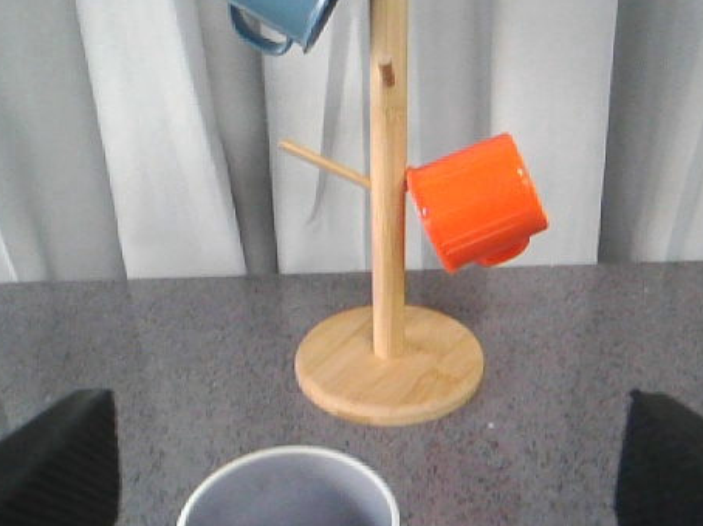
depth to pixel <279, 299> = 62.4 cm.
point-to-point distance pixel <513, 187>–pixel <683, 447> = 35.8 cm.
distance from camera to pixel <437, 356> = 52.3 cm.
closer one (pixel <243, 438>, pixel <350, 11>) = Pixel <243, 438>.
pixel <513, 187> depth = 44.4 cm.
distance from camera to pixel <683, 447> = 9.6 cm.
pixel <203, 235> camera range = 64.9 cm.
